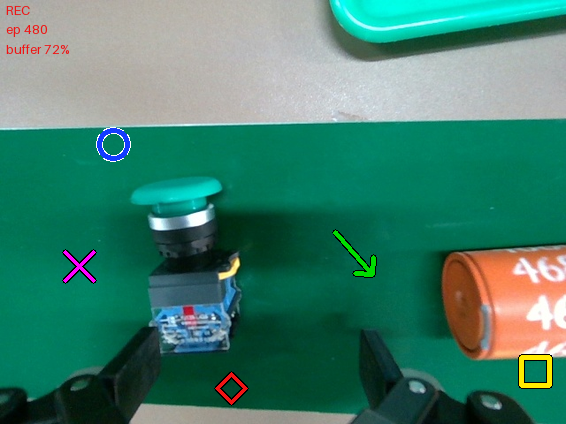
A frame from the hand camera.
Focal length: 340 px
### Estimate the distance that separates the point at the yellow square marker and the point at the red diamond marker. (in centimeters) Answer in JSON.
{"estimate_cm": 15.0}

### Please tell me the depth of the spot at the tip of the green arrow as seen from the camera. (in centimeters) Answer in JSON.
{"estimate_cm": 16.5}

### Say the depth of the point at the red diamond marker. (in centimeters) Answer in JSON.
{"estimate_cm": 17.8}

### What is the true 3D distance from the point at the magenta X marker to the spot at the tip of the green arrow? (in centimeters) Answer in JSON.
{"estimate_cm": 15.0}

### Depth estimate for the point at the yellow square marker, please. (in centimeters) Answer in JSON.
{"estimate_cm": 16.3}

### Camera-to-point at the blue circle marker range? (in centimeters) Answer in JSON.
{"estimate_cm": 16.6}

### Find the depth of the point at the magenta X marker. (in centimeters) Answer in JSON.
{"estimate_cm": 17.7}

